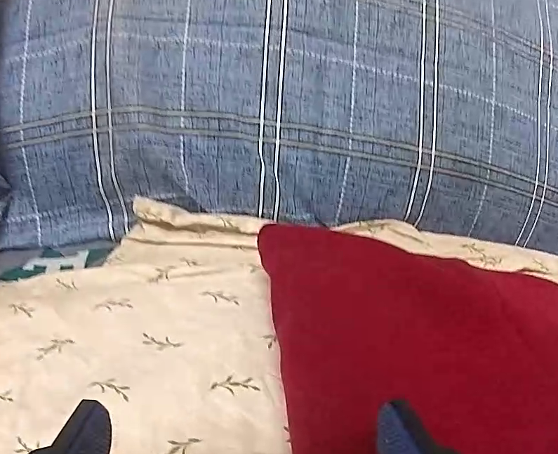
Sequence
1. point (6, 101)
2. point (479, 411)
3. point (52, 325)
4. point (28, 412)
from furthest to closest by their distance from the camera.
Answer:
1. point (6, 101)
2. point (52, 325)
3. point (28, 412)
4. point (479, 411)

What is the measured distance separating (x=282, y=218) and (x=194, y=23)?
0.649 feet

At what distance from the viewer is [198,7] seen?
0.353m

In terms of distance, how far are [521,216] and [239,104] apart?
32.7 centimetres

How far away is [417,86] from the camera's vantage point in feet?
1.293

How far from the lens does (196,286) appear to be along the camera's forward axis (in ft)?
0.980

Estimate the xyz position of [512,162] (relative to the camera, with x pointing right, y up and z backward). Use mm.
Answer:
(252, 77, -417)

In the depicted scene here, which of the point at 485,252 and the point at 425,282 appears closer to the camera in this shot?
the point at 425,282

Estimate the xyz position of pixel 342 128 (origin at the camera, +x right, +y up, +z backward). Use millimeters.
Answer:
(58, 90, -385)

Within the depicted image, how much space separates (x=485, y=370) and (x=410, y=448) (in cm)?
11.4

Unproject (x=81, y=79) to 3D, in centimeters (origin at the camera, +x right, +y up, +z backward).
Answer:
(-16.8, 13.5, -33.7)

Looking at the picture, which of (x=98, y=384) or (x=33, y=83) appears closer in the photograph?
(x=98, y=384)

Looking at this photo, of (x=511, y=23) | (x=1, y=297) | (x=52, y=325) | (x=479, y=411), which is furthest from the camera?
(x=511, y=23)

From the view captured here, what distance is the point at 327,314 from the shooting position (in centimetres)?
20.7

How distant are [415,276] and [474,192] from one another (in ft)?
0.794

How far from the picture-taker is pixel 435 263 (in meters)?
0.241

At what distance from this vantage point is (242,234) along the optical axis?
0.386 meters

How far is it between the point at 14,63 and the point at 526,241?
57.3 cm

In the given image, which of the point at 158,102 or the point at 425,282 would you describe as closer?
the point at 425,282

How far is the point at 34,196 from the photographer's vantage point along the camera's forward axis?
359 millimetres

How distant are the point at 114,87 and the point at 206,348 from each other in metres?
0.237

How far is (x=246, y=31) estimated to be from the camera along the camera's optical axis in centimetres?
36.0

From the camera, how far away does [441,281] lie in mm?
221
